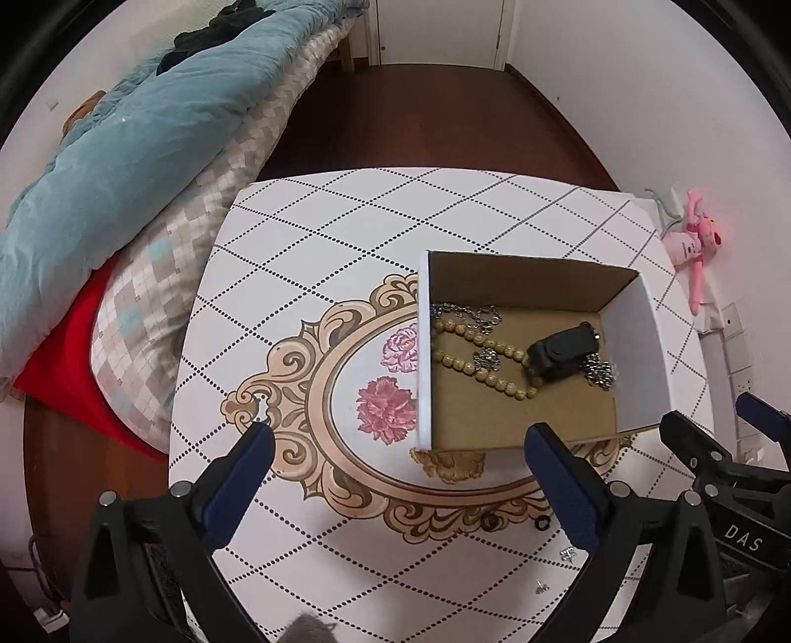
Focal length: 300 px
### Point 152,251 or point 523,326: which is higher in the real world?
point 152,251

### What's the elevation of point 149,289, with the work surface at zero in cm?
1.7 centimetres

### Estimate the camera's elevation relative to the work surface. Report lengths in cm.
22.1 centimetres

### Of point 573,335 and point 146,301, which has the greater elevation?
point 573,335

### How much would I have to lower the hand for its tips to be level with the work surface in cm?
8.7 centimetres

